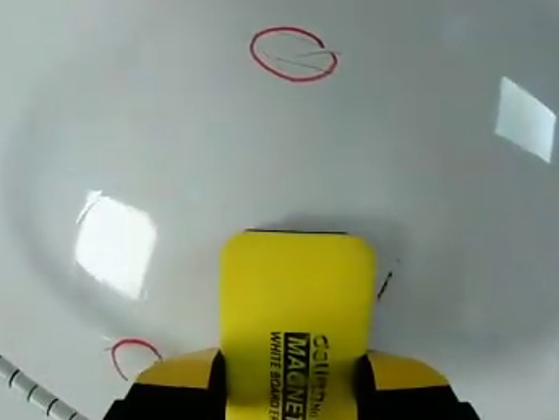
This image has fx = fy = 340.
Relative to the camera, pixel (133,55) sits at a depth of 0.14m.
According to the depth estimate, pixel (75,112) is 0.14m from the camera.
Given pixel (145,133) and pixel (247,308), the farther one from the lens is pixel (145,133).
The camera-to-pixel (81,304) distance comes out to 0.14m.
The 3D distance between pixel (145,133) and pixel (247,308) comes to 0.09m.
